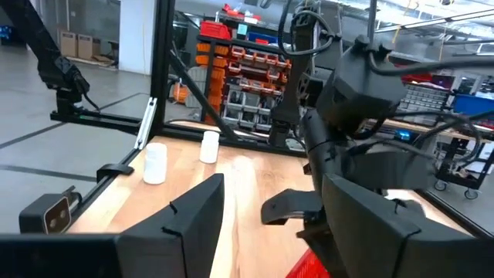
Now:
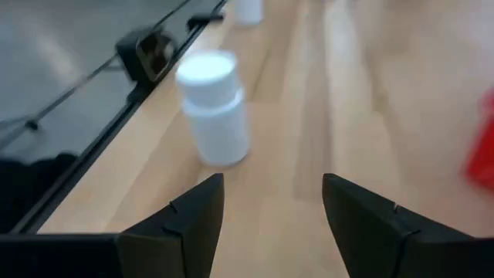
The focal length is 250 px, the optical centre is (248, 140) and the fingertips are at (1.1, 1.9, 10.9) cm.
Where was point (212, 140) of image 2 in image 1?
out of view
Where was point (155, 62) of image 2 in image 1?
[58, 222]
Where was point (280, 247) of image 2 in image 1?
out of view
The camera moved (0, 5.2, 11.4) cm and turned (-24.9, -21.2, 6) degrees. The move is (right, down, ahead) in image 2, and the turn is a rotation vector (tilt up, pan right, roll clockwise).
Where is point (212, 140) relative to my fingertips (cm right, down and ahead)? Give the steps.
In image 1: out of view, so can't triangulate
Depth by eye ≈ 16.6 cm
Right of the camera = (x - centre x) × depth / focal length = (212 - 248) × 16.6 / 250 = -2.4 cm
Down from the camera = (y - centre y) × depth / focal length = (140 - 140) × 16.6 / 250 = 0.0 cm
From the fingertips = (right, down, depth) - fingertips = (-2.4, 0.0, 16.6) - (1.1, 1.9, 10.9) = (-3.5, -1.9, 5.7) cm
Would the fingertips close on that exact spot? no
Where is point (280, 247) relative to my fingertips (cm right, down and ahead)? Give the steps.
In image 1: out of view, so can't triangulate
Depth by eye ≈ 13.7 cm
Right of the camera = (x - centre x) × depth / focal length = (280 - 248) × 13.7 / 250 = 1.8 cm
Down from the camera = (y - centre y) × depth / focal length = (247 - 140) × 13.7 / 250 = 5.9 cm
From the fingertips = (right, down, depth) - fingertips = (1.8, 5.9, 13.7) - (1.1, 1.9, 10.9) = (0.7, 4.0, 2.8) cm
Would the fingertips close on that exact spot? no
